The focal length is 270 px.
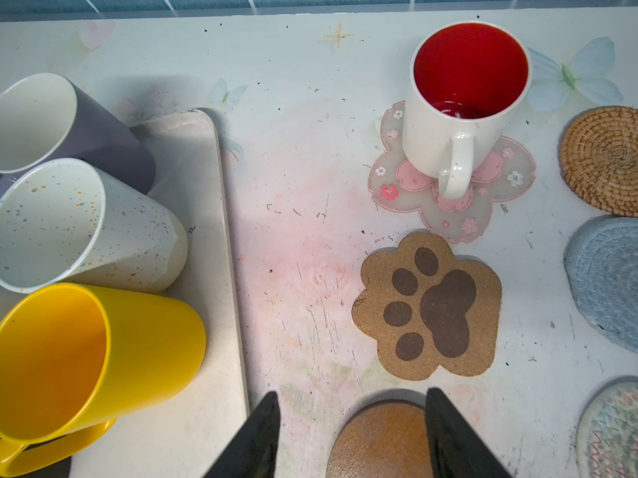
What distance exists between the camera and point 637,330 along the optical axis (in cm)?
18.5

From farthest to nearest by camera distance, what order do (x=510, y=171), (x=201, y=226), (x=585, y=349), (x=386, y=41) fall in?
(x=386, y=41)
(x=201, y=226)
(x=510, y=171)
(x=585, y=349)

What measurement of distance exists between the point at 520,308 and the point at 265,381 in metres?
0.23

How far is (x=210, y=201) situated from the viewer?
0.30 meters

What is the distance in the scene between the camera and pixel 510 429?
0.619 ft

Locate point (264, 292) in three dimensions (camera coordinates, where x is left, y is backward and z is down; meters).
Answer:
(0.051, -0.262, 0.049)

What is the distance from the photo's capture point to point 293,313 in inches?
9.89

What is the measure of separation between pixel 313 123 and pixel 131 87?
0.25 meters

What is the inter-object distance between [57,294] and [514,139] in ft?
1.26

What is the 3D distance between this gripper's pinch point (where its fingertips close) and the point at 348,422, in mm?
147

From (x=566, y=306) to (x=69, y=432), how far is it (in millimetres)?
351

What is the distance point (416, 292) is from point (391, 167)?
0.12 meters

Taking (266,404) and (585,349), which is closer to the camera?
(266,404)

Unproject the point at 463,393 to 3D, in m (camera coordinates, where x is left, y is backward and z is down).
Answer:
(-0.117, -0.202, 0.116)

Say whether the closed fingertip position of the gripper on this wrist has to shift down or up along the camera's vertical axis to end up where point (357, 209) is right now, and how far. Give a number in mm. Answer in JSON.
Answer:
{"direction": "up", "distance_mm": 81}

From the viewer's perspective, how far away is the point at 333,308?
24.5 cm

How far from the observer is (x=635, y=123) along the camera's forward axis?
230mm

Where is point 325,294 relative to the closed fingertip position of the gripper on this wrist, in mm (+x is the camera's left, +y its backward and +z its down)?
(4, -157, -5)

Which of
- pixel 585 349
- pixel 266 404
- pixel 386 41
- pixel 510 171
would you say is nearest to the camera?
pixel 266 404

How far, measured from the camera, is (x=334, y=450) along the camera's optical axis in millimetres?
204

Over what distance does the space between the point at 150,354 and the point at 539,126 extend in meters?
0.38

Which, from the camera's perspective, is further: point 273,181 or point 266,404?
point 273,181

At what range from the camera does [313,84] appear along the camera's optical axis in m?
0.32

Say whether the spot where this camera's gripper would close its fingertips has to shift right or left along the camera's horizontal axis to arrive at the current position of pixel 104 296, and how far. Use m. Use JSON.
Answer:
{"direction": "left", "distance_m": 0.142}

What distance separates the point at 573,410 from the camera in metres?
0.18

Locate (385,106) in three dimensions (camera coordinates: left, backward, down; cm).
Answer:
(-7.5, -29.6, -13.7)

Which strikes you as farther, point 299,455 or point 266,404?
point 299,455
